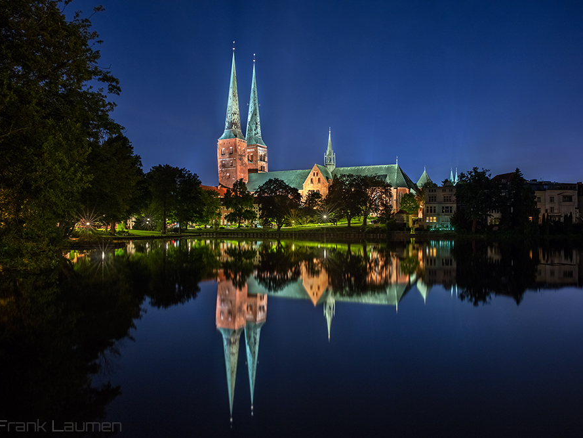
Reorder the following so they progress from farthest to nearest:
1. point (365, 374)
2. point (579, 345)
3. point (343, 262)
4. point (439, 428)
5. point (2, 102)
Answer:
point (343, 262)
point (2, 102)
point (579, 345)
point (365, 374)
point (439, 428)

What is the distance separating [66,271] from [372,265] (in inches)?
680

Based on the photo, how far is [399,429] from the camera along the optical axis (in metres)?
6.19

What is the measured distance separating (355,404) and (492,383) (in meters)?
2.74

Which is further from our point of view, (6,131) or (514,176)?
(514,176)

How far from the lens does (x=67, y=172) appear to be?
15458mm

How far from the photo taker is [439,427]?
20.5ft

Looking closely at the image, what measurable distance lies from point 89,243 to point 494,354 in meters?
44.9

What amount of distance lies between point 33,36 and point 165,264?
15780mm

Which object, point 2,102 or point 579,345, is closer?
point 579,345

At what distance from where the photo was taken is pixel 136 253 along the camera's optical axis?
1429 inches

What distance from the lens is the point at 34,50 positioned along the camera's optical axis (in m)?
15.1

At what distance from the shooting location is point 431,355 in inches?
373

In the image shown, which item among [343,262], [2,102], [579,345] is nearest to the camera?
[579,345]

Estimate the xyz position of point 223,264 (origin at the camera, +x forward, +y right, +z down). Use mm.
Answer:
(28580, -4371, 2934)

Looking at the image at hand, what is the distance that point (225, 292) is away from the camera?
1748 cm

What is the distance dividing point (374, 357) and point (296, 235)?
66.0 m

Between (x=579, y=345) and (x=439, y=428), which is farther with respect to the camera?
(x=579, y=345)

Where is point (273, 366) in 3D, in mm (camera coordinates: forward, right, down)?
(8890, -369, 2980)

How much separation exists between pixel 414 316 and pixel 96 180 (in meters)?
26.3

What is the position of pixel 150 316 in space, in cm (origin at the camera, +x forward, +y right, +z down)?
(1323, -421, 292)

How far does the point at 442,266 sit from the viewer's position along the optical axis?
27.4 m

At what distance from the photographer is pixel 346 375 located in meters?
8.26
